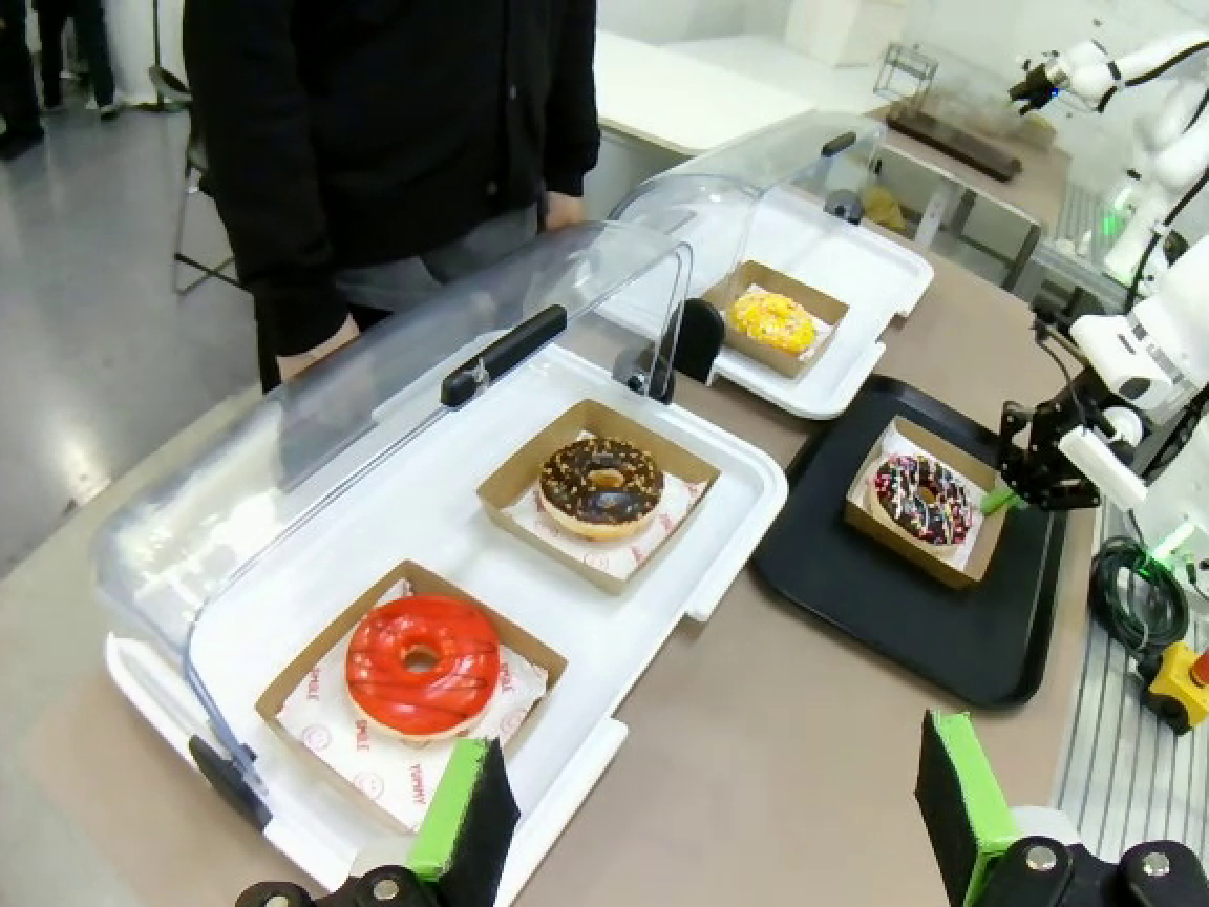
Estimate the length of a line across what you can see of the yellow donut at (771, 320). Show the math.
True size: about 9.0 cm
Opposite edges: (733, 306), (815, 334)
Size in the image = sqrt((815 - 733)^2 + (334 - 306)^2) = 87 px
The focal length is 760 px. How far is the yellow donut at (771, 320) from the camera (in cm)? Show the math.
Distance from the camera = focal length * true size / size in the image = 760 * 9.0 / 87 = 78.6 cm
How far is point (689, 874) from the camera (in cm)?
41.7
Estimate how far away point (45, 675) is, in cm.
38.8
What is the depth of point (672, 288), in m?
0.583
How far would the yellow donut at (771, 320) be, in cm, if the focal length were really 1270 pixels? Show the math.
Distance from the camera = focal length * true size / size in the image = 1270 * 9.0 / 87 = 131.4 cm
